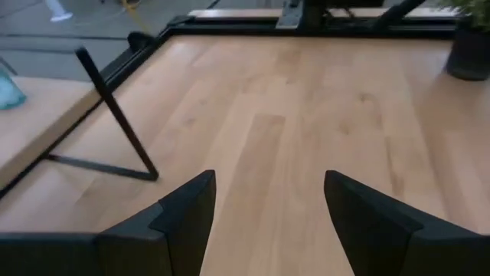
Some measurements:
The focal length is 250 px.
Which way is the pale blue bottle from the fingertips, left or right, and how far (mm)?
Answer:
209 left
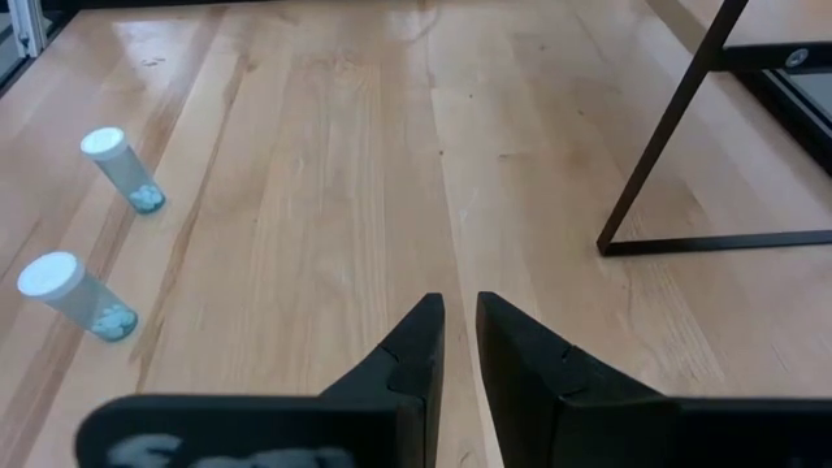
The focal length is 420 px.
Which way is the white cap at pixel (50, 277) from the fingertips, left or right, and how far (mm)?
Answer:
196 left
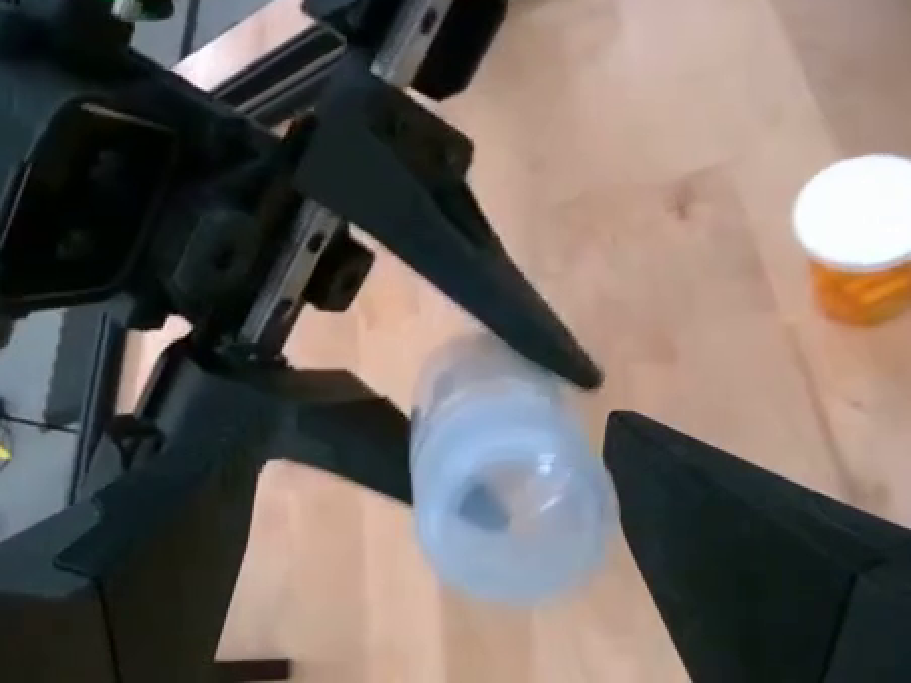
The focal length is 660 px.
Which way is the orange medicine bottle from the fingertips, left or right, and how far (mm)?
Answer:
162 right
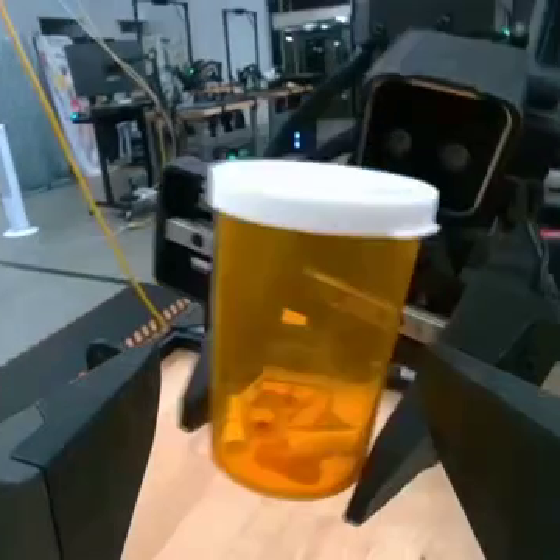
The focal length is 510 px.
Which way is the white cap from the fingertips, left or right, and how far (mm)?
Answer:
2 right
